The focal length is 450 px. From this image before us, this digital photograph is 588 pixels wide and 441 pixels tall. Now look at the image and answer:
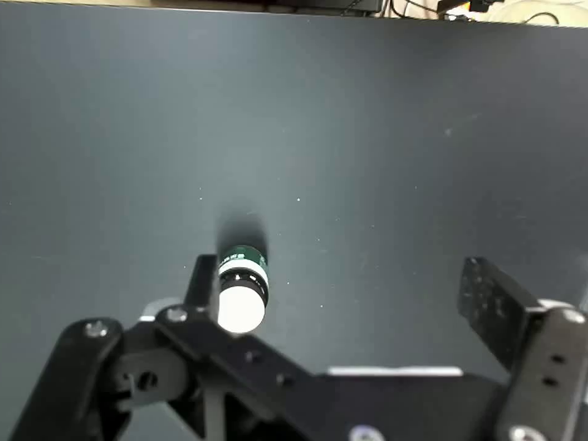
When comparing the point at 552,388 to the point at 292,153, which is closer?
the point at 552,388

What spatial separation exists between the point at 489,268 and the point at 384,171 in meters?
0.415

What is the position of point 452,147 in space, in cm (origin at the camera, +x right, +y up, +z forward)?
(18.7, 8.7, 55.3)

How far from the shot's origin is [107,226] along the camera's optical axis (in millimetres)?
550

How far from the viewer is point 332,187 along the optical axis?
557 millimetres

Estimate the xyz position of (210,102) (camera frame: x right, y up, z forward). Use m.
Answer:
(-0.097, 0.136, 0.514)

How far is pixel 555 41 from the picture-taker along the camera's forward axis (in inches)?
20.63

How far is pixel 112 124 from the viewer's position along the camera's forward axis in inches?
20.16

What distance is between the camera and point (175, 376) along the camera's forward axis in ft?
0.371

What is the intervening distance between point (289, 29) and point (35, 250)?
1.358 ft

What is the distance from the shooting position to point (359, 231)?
0.578 metres

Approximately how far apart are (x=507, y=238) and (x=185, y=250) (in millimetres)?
411

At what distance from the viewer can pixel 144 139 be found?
52.1 cm

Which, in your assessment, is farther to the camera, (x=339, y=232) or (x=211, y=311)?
(x=339, y=232)

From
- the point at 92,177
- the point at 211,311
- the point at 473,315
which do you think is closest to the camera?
the point at 211,311

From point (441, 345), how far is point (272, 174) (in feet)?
1.107

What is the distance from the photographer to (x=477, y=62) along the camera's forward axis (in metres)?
0.524

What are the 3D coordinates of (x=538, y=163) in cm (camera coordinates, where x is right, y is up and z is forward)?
(29.3, 6.9, 56.7)

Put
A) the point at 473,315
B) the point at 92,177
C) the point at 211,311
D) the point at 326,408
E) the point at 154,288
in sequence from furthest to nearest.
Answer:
the point at 154,288 > the point at 92,177 > the point at 473,315 > the point at 211,311 > the point at 326,408

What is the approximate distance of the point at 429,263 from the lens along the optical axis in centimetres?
59.9

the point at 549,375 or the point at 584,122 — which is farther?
the point at 584,122

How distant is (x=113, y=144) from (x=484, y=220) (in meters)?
0.466

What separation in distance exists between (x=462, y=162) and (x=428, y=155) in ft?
0.143
